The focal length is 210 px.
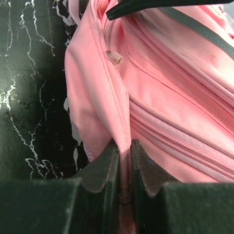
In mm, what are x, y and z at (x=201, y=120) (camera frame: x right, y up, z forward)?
(56, -2, 135)

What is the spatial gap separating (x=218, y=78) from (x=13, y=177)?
0.516 ft

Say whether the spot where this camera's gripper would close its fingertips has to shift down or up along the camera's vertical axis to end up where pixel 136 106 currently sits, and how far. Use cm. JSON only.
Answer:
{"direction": "up", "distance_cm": 2.6}

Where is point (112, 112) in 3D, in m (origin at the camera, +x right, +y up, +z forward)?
(-0.002, 0.003, 0.115)

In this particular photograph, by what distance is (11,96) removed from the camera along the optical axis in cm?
17.7

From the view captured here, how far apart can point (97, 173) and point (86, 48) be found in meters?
0.072

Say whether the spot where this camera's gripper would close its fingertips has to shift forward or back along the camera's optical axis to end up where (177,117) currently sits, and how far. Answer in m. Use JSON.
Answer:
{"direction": "back", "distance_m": 0.019}

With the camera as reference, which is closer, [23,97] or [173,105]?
[173,105]

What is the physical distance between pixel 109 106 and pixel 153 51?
0.054 meters

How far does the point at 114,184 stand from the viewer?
0.073 m

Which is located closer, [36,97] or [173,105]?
[173,105]

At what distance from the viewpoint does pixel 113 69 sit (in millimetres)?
122

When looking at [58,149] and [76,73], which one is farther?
[58,149]

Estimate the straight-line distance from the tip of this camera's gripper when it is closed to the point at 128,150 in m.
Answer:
0.033

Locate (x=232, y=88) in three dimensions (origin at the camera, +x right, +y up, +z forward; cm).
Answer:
(7.5, 1.8, 13.2)

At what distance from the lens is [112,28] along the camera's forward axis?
13.7 cm

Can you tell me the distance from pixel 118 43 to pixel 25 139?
10.4 centimetres

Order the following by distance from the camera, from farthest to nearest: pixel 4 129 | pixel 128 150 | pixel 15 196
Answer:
1. pixel 4 129
2. pixel 128 150
3. pixel 15 196

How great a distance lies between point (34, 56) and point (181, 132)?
157 millimetres

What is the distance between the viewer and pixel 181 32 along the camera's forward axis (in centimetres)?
13.9

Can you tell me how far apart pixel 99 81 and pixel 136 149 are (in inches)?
1.70

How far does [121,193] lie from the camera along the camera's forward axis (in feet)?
0.346

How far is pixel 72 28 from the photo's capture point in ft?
0.843

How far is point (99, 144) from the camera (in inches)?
5.08

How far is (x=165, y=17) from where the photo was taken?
0.141 metres

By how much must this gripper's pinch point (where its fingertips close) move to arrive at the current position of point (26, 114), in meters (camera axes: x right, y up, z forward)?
(-0.082, 0.021, 0.030)

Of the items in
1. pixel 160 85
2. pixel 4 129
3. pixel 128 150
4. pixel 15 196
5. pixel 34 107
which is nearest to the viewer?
pixel 15 196
